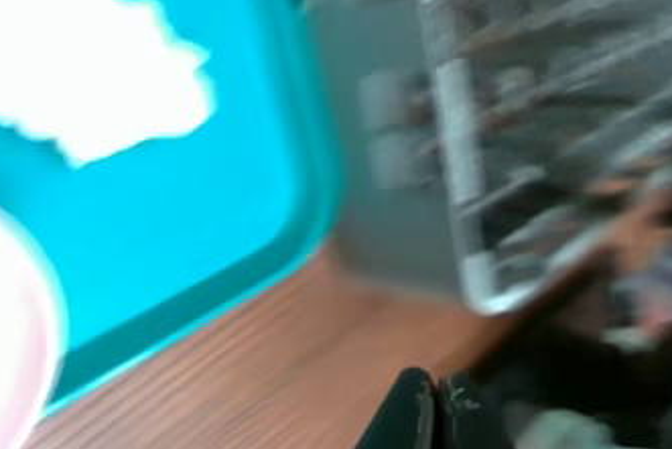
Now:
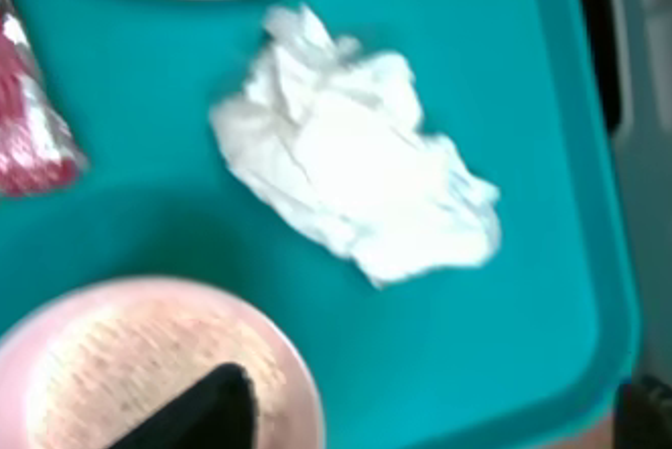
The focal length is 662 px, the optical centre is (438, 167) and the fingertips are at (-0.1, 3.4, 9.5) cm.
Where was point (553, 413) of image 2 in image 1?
[268, 260]
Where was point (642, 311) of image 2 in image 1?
[330, 164]
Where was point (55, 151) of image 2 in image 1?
out of view
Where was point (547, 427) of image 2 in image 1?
[265, 273]
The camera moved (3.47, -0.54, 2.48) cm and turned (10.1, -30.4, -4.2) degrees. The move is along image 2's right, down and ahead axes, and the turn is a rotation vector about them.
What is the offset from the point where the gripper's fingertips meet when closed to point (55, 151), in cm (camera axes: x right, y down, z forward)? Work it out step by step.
Match in image 1: out of view, so can't triangulate
Depth by eye ≈ 24.8 cm
Right of the camera ≈ -14.5 cm
Down from the camera ≈ -0.6 cm
Offset = (right, down, depth) − fingertips = (-14.5, -0.6, 24.8) − (-0.1, 3.4, 9.5) = (-14.4, -4.0, 15.3) cm
Would closing now pinch that exact spot? no
